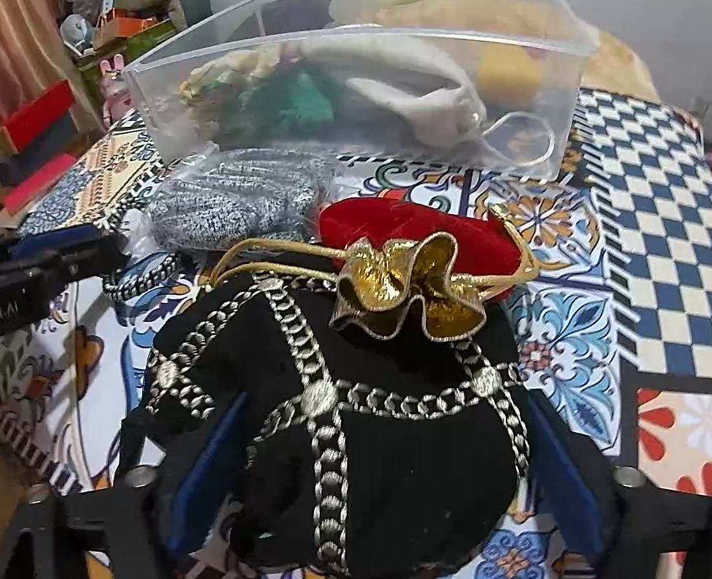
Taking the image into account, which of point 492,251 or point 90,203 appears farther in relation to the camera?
point 90,203

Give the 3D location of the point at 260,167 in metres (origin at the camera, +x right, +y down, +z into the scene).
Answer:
(-0.045, -0.056, 0.177)

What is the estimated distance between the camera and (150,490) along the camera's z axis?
0.07 metres

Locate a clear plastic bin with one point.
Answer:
(549,60)

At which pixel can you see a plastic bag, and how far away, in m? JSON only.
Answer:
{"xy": [239, 202], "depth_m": 0.157}

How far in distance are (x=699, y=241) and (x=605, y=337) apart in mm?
90

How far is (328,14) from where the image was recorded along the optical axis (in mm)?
275

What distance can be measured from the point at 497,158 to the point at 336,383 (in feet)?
0.47

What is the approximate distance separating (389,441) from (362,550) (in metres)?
0.03

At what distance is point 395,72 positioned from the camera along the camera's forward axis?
6.24 inches

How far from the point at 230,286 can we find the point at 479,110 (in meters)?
0.13

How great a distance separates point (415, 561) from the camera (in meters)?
0.07

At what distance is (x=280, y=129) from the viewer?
0.680 feet

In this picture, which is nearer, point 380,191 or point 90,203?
point 380,191

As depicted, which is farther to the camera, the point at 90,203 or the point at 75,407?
the point at 90,203

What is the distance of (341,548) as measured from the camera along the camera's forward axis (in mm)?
73

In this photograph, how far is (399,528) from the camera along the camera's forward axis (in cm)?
7.6

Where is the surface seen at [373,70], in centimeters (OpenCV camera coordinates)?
(0.7, -9.8, 16.1)

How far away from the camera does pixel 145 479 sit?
0.225ft
